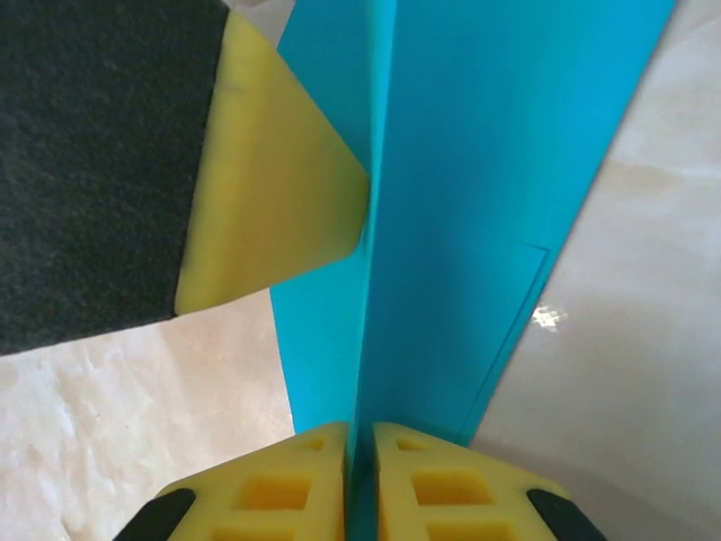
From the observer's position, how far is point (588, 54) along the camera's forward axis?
8.5cm

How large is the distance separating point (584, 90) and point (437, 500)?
8.0 centimetres

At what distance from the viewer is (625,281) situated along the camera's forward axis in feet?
0.258

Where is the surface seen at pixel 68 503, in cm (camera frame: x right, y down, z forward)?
(-9.9, 7.7, 14.8)

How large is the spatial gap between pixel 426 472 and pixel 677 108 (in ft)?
0.252

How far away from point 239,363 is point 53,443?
93mm

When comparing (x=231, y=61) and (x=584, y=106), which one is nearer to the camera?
(x=231, y=61)

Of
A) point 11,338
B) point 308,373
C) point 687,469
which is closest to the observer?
point 11,338

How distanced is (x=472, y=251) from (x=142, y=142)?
0.216ft

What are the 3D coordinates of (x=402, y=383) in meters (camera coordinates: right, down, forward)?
(0.009, 0.023, 0.094)

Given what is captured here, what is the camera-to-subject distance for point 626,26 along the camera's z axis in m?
0.082

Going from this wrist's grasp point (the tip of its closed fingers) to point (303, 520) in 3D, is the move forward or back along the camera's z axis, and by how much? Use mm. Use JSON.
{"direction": "back", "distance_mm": 37}

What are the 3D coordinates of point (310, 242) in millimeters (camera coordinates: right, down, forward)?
(-9, -6, 78)

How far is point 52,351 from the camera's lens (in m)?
0.166

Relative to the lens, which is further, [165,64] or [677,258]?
[677,258]

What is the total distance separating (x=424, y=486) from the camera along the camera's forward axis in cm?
7.0

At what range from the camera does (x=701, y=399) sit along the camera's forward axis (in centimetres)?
7.1

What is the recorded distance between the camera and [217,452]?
0.391 ft

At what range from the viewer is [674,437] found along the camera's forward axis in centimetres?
7.2

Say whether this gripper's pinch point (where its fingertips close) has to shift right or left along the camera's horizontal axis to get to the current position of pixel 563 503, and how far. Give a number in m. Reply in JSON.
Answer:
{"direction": "right", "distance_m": 0.027}

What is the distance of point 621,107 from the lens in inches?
3.21

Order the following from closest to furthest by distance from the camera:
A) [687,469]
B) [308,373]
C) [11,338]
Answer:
[11,338] → [687,469] → [308,373]

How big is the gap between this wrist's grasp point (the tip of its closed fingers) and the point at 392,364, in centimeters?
1.7

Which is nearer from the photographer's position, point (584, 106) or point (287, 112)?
point (287, 112)

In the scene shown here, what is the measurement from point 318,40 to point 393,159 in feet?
0.155

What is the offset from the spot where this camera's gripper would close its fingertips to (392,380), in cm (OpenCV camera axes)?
(0.6, -1.3, 0.1)

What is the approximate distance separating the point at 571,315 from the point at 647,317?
0.039 feet
